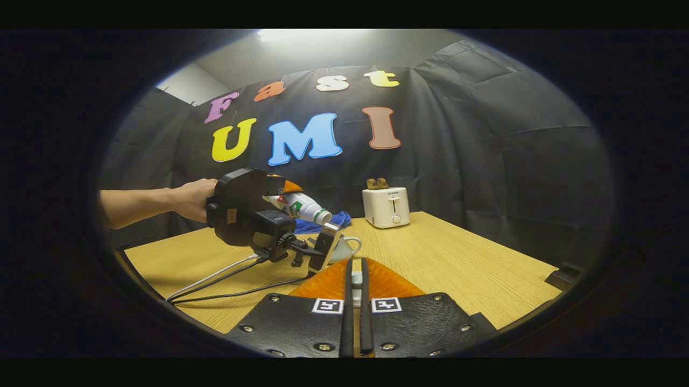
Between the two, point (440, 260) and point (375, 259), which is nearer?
point (440, 260)

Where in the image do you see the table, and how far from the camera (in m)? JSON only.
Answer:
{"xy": [457, 258], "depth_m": 0.241}

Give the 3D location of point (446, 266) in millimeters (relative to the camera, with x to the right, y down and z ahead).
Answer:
(182, 123, 226)

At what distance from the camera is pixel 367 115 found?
2.292 feet

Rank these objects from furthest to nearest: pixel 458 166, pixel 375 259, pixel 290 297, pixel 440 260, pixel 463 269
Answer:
pixel 458 166 > pixel 375 259 > pixel 440 260 > pixel 463 269 > pixel 290 297

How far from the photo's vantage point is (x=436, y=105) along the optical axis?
57.4 centimetres

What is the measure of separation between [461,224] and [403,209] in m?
0.394

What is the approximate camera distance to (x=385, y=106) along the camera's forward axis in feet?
2.251

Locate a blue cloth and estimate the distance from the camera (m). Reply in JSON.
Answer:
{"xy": [342, 219], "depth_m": 0.679}

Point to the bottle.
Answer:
(301, 207)

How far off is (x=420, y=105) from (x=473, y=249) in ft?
2.754

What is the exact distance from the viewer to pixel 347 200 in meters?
0.775

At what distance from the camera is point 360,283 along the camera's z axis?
10.0cm

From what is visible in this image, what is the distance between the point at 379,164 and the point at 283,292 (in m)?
0.709

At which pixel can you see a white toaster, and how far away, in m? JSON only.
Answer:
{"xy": [385, 207], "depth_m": 0.546}

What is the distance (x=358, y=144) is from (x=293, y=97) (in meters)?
0.523

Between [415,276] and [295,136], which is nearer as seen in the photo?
[415,276]

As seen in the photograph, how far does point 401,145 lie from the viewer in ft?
2.379

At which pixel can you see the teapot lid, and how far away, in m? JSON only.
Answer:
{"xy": [357, 279], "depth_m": 0.106}

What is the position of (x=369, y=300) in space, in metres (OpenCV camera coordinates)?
(0.014, 0.059, 0.075)

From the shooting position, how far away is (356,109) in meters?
0.693

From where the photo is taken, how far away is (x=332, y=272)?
0.378 feet
